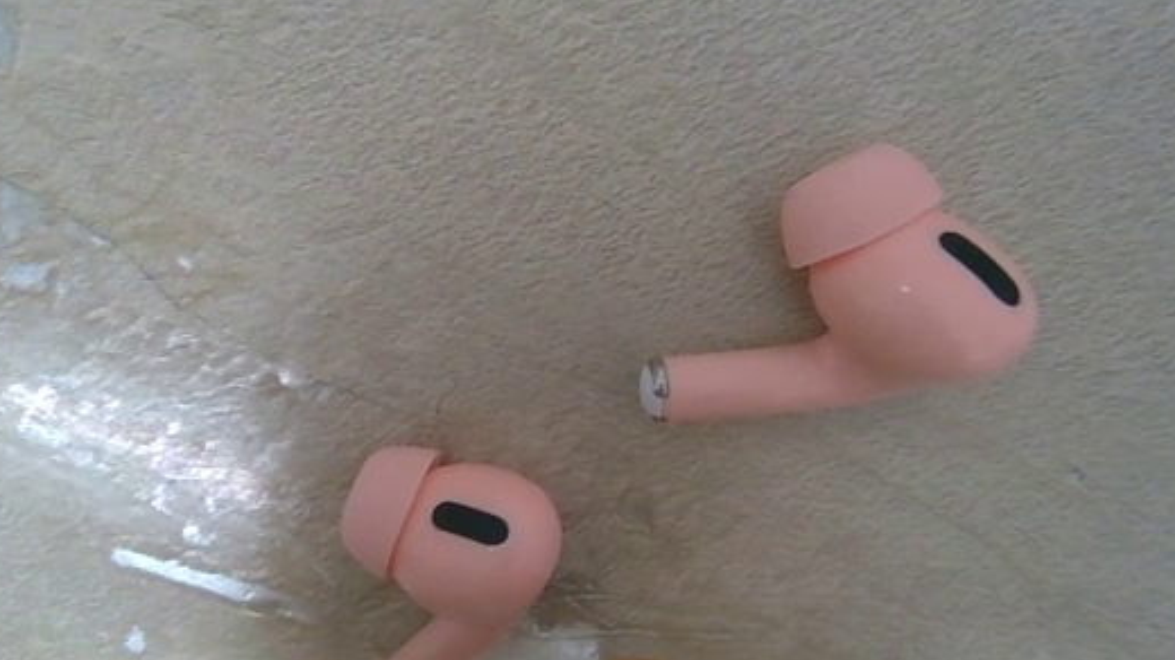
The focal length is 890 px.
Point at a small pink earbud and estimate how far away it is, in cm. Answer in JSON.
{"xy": [920, 304], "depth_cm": 7.1}
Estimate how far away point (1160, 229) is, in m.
0.080
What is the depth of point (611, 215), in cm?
8.5
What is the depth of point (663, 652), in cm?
9.8
